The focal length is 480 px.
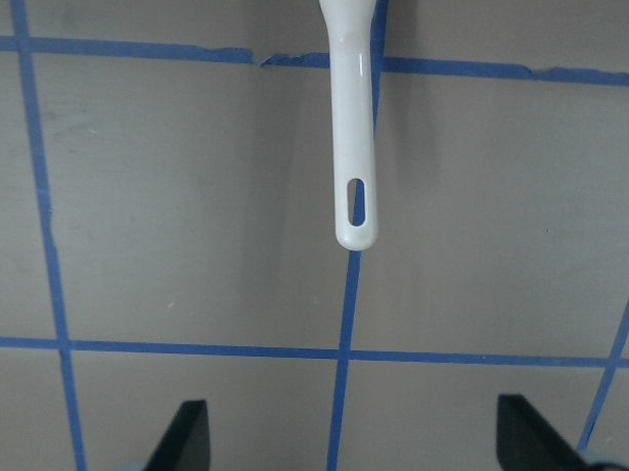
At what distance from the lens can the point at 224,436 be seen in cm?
44.2

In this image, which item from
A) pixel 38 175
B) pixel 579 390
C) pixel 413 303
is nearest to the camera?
pixel 38 175

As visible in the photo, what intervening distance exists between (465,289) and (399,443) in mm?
171

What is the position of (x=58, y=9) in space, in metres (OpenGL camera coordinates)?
(-0.167, 0.147, -0.308)

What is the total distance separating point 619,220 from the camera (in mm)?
371

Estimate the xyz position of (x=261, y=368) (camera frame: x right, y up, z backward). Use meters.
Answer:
(-0.047, -0.116, -0.415)

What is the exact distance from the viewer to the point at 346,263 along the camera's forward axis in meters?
0.379

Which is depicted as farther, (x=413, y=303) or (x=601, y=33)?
(x=413, y=303)

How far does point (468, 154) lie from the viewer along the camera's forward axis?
13.71 inches

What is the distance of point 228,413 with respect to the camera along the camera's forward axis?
432mm

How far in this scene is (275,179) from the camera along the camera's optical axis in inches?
13.89

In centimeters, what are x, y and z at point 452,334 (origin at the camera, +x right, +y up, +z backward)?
(11.8, -8.5, -40.6)

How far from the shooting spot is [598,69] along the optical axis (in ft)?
1.079

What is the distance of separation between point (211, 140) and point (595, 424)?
0.433 meters

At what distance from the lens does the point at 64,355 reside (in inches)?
15.97

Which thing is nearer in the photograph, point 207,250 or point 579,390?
point 207,250

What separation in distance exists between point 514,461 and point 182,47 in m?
0.302

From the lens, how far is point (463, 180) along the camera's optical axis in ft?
1.166

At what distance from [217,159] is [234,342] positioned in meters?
0.158

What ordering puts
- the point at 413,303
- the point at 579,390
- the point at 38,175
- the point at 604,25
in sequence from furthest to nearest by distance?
1. the point at 579,390
2. the point at 413,303
3. the point at 38,175
4. the point at 604,25

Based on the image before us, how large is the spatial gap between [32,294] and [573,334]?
45.4cm

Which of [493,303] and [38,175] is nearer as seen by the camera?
[38,175]
